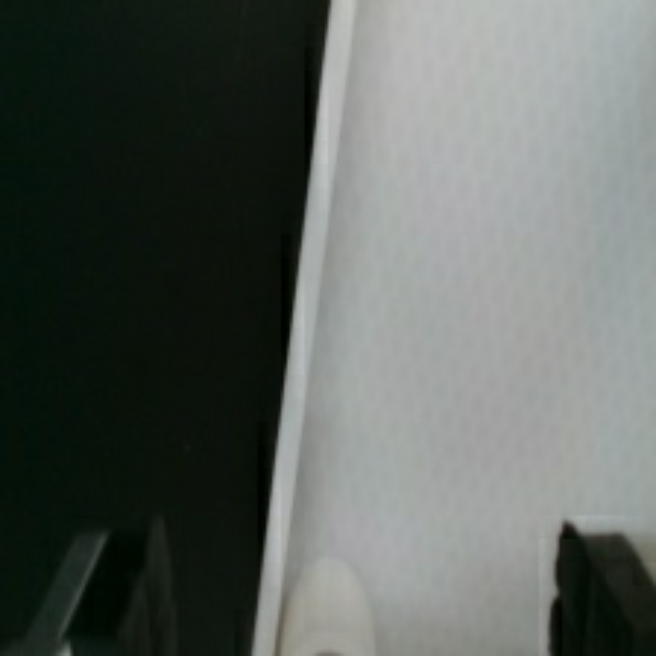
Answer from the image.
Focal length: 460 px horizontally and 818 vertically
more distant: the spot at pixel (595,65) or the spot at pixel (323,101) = The spot at pixel (595,65).
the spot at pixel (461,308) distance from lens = 6.2 inches.
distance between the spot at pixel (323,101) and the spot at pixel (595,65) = 3.6 inches.
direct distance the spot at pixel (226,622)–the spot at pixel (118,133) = 4.2 inches.
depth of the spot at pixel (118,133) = 6.0 inches.
